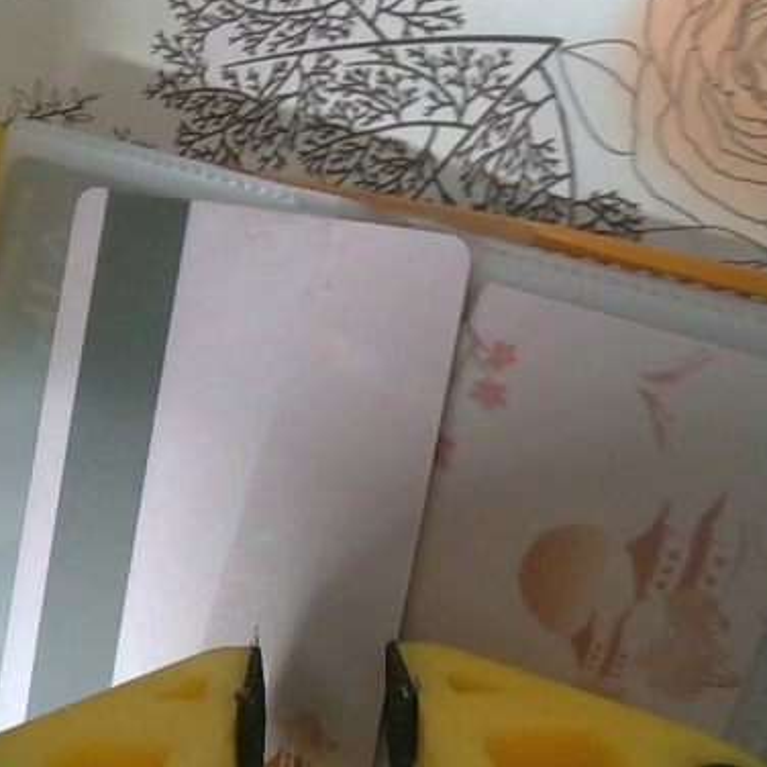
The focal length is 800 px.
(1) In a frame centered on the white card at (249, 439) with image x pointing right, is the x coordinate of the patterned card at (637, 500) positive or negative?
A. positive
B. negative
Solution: A. positive
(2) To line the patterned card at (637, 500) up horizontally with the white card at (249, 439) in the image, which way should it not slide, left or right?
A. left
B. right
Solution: B. right
